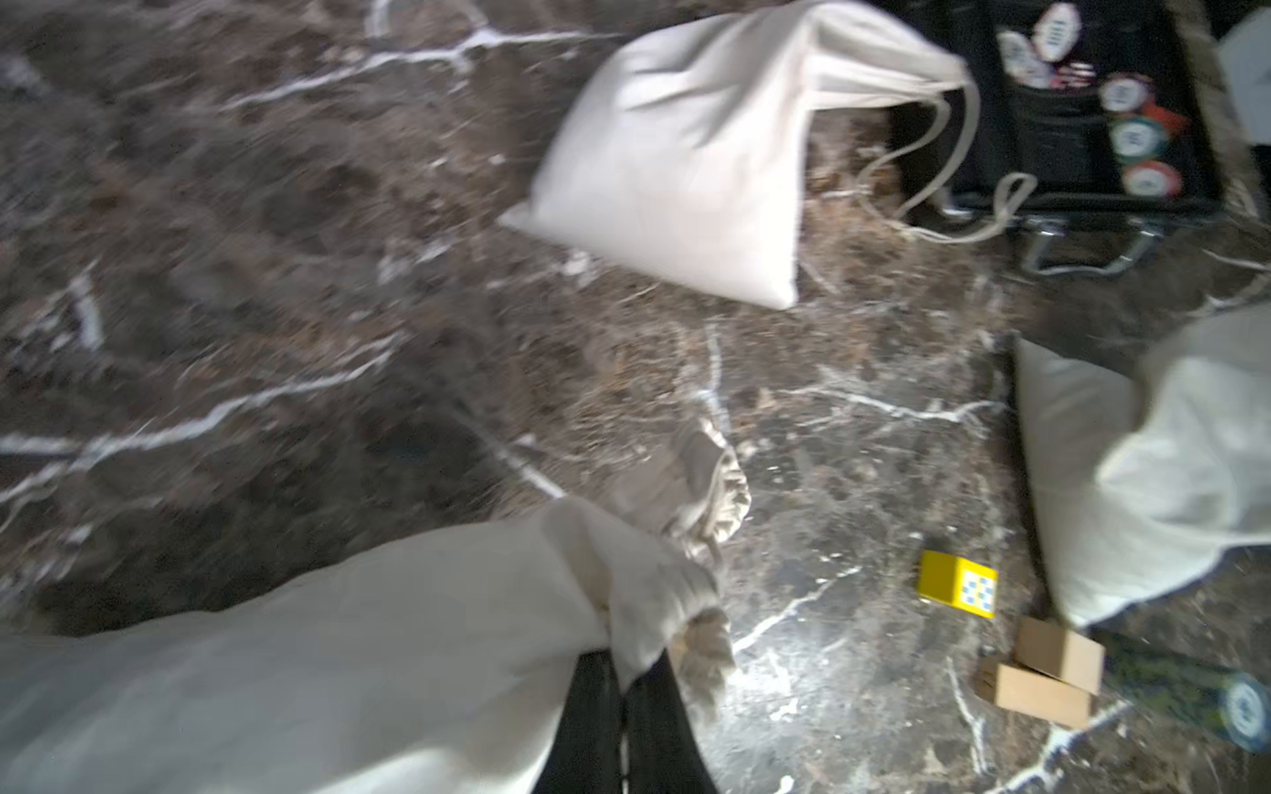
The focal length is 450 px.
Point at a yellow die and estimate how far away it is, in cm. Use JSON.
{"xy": [955, 583], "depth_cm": 28.1}
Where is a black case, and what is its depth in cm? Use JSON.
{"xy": [1043, 130], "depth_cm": 38.5}
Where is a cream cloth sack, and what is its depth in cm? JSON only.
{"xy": [668, 180], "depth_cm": 21.3}
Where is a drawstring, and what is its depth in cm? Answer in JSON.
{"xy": [1017, 186], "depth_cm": 31.9}
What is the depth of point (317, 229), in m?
0.265
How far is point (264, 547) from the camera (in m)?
0.236
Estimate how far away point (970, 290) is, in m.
0.355
